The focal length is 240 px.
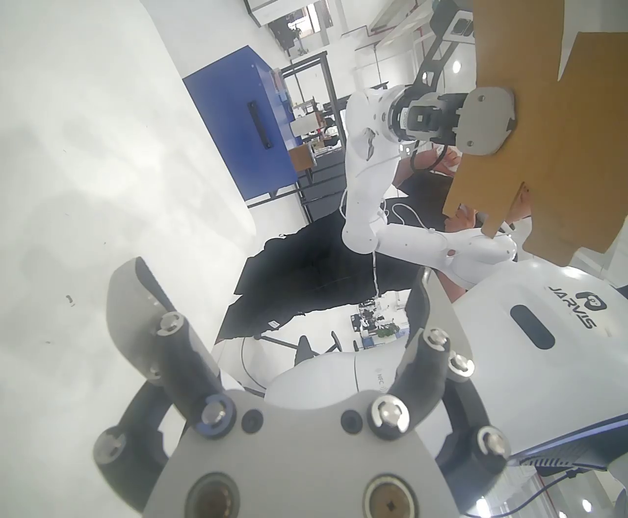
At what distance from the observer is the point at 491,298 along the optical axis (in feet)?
1.180

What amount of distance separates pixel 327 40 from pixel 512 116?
7.373 metres

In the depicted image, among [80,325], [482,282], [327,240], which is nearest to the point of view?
[80,325]

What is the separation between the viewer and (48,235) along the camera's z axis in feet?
0.695

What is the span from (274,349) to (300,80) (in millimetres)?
5279

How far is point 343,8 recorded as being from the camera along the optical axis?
197.98 inches

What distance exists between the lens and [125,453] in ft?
0.192

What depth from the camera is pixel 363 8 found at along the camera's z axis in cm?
500.0

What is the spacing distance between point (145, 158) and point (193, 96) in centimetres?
45.8

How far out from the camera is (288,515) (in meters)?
0.041

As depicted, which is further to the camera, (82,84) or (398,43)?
(398,43)

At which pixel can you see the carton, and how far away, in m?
(539,98), 0.171 m

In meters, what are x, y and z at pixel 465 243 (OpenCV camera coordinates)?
(0.353, -0.035, 0.507)

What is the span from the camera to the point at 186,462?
0.159 feet

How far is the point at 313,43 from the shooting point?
5.479m

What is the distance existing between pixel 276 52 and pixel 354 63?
192.8 cm

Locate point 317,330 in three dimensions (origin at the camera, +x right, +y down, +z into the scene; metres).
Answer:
(0.183, 1.042, 3.437)

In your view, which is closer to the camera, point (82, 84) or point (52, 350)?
point (52, 350)
